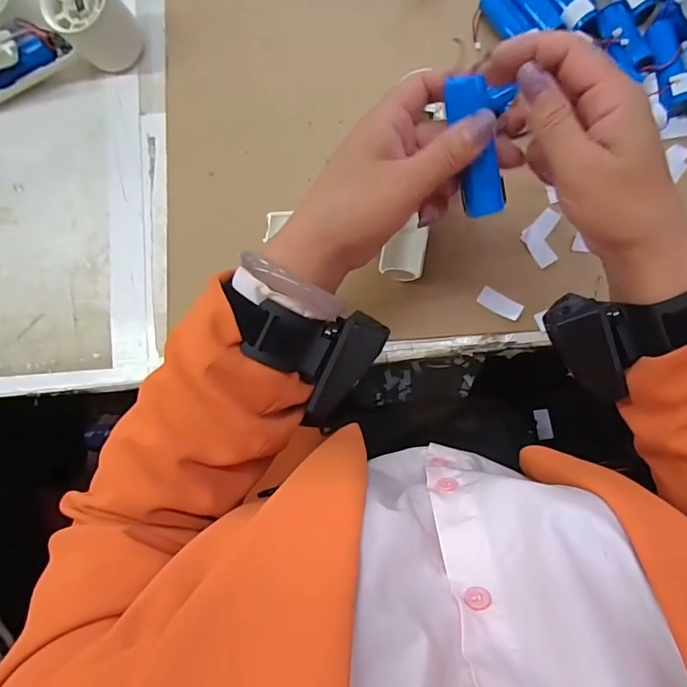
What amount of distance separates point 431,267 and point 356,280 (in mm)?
62

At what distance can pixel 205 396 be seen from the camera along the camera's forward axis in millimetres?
266

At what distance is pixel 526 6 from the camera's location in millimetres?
391

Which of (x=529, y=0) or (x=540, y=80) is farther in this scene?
(x=529, y=0)

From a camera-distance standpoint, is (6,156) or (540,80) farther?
(6,156)

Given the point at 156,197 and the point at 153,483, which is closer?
the point at 153,483

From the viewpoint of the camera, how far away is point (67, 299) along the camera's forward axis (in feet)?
1.354

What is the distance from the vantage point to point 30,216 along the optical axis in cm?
43.2

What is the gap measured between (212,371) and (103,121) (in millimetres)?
313

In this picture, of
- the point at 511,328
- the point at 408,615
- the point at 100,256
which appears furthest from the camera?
the point at 100,256

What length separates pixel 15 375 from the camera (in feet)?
1.331

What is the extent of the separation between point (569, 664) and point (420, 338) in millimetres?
248

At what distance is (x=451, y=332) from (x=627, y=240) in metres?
0.157

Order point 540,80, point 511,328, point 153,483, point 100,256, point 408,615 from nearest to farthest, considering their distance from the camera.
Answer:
point 408,615
point 540,80
point 153,483
point 511,328
point 100,256

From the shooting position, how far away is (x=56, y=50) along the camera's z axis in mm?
429

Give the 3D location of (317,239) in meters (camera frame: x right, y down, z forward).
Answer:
(-0.013, -0.056, 0.257)

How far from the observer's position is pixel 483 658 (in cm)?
16.9

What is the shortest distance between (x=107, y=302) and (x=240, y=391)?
8.20 inches

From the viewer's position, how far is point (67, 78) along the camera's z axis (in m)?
0.458

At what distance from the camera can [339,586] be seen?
185 millimetres

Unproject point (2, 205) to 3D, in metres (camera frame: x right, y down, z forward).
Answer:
(-0.297, -0.120, 0.436)

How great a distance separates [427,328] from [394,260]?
62 mm

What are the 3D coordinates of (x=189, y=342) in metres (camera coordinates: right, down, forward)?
(-0.086, 0.000, 0.270)
